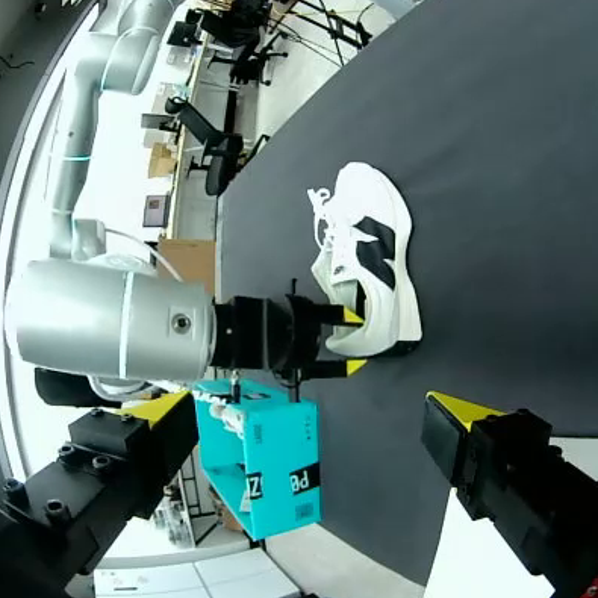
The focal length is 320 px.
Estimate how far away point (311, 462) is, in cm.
56.0
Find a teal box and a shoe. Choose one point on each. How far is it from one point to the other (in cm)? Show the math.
Teal box: pixel (271, 465), depth ≈ 51.4 cm
Shoe: pixel (359, 270), depth ≈ 38.7 cm
Offset in the image plane ≈ 37.9 cm
Depth offset = 51.4 − 38.7 = 12.7 cm
Total distance = √(offset in the image plane² + depth offset²) = √(37.9² + 12.7²) = 40.0 cm
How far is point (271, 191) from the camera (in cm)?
82.0
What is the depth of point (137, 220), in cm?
307.9
